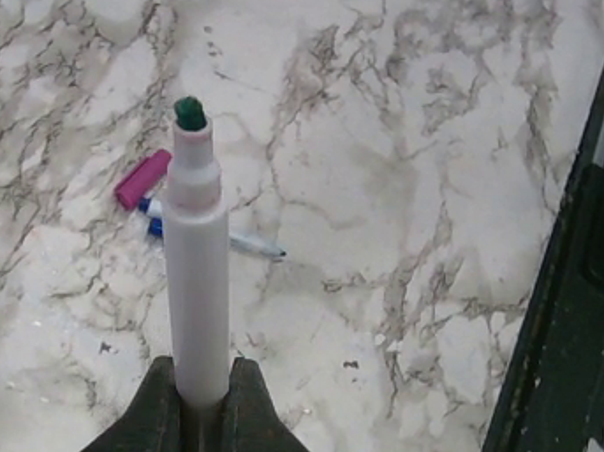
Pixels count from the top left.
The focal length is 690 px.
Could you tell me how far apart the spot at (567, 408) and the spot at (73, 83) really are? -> 0.358 m
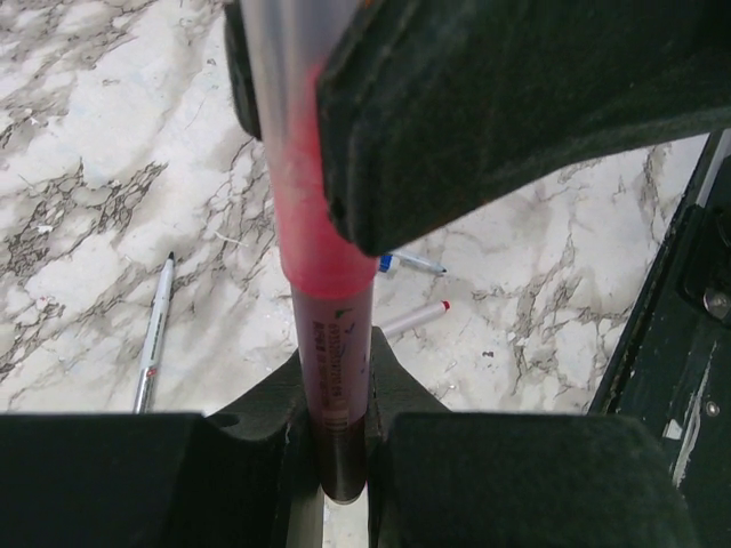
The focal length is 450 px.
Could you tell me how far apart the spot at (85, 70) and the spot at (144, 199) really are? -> 0.120 m
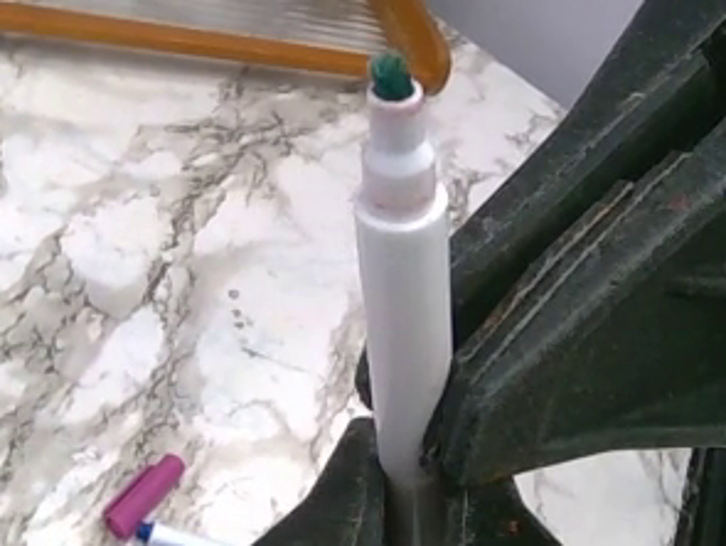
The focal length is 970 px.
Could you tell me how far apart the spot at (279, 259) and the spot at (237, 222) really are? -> 0.031 m
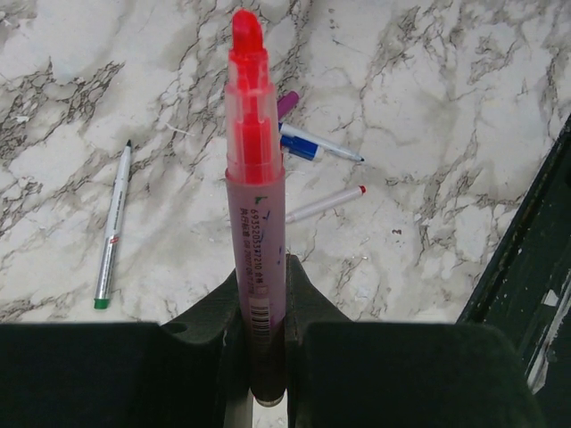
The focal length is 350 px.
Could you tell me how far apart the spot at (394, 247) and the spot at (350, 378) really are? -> 0.302 m
